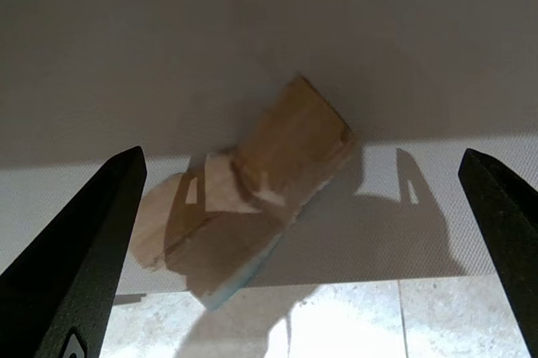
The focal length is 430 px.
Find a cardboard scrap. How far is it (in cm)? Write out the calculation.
Position in the image: (253, 194)
Edge pixels: (207, 155), (281, 234)
Size in the image = √((281 - 207)² + (234 - 155)²) = 108 px
Actual size ≈ 5.2 cm
Distance from the camera = focal length · actual size / size in the image = 430 · 5.2 / 108 = 20.7 cm
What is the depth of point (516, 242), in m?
0.095
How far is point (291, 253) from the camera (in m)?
0.204
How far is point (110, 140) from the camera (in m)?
0.212
